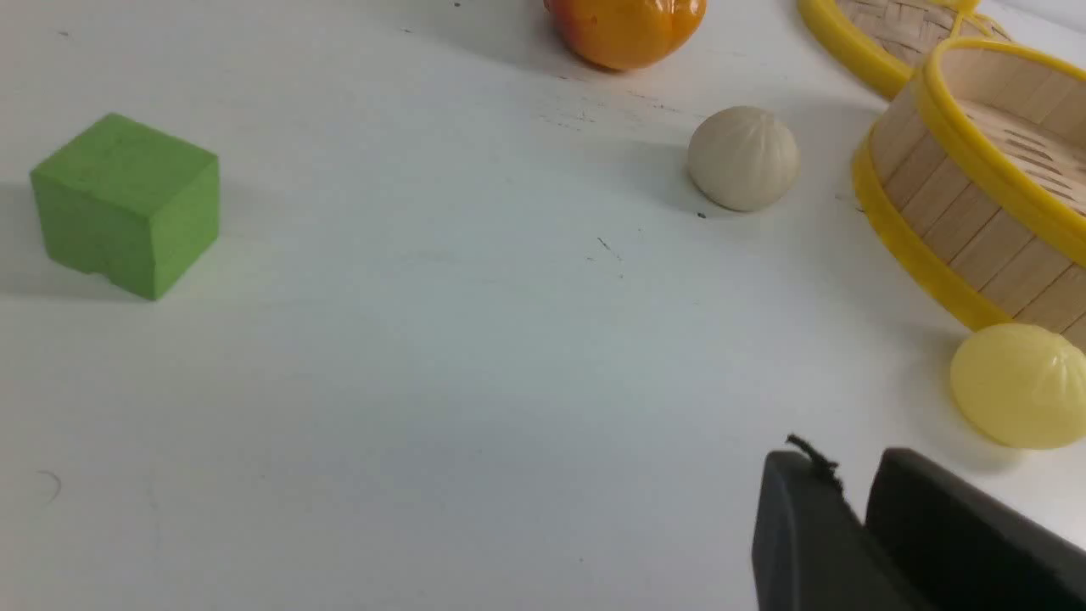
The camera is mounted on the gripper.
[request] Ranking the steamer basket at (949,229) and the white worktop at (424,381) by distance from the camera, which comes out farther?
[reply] steamer basket
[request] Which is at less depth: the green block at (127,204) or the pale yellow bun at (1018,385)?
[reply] green block
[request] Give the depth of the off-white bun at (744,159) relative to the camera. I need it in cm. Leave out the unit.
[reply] 33.9
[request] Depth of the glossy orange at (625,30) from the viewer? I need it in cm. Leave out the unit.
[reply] 37.6
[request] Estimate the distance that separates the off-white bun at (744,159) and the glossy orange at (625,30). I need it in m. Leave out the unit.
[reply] 0.093
